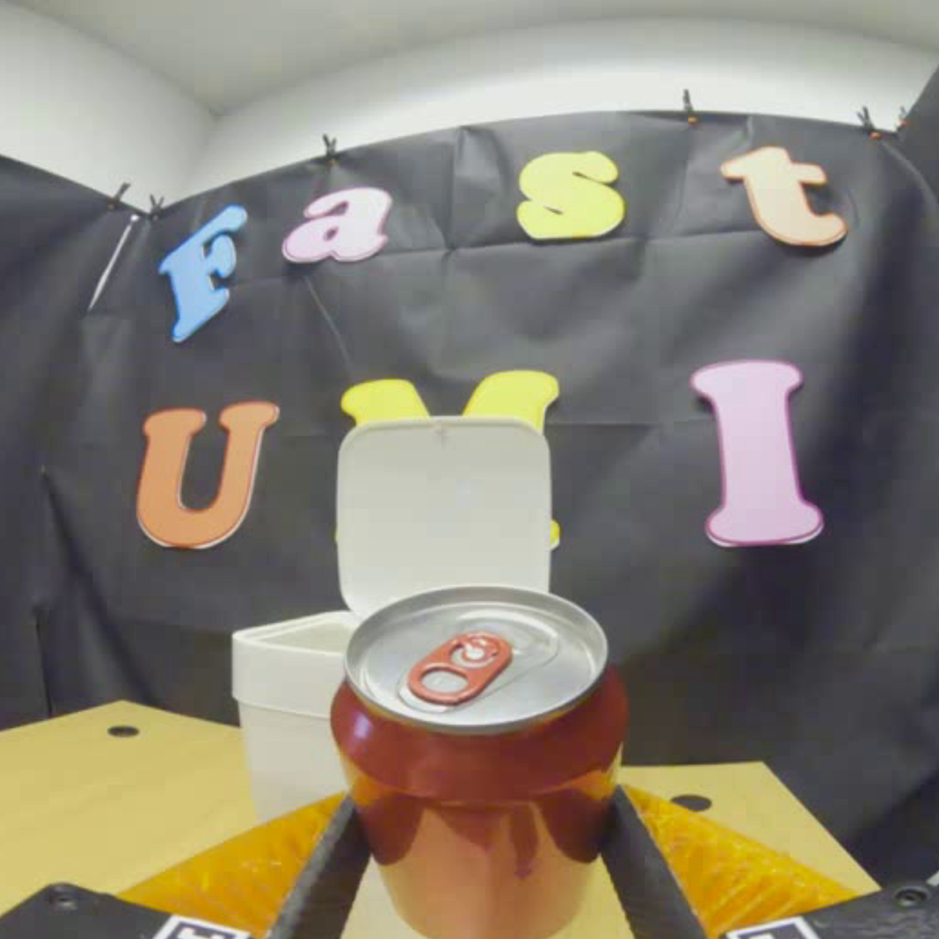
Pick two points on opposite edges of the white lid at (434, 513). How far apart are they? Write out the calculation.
Real size ≈ 19.3 cm
Edges: (337, 519), (549, 508)
Size in pixels = √((549 - 337)² + (519 - 508)²) = 212 px
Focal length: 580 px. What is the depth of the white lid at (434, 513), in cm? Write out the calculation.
Distance = focal length × real size / size in pixels = 580 × 19.3 / 212 = 52.8 cm
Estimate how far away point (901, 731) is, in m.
0.651
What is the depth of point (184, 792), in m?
0.592
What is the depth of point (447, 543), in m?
0.503
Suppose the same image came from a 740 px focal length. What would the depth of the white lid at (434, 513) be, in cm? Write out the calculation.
Distance = focal length × real size / size in pixels = 740 × 19.3 / 212 = 67.4 cm
